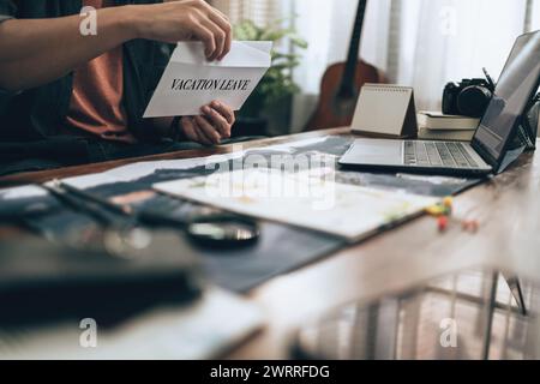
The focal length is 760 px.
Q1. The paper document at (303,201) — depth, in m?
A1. 0.865 meters

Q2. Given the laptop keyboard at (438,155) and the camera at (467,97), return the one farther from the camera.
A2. the camera

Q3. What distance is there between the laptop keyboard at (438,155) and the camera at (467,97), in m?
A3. 0.283 meters

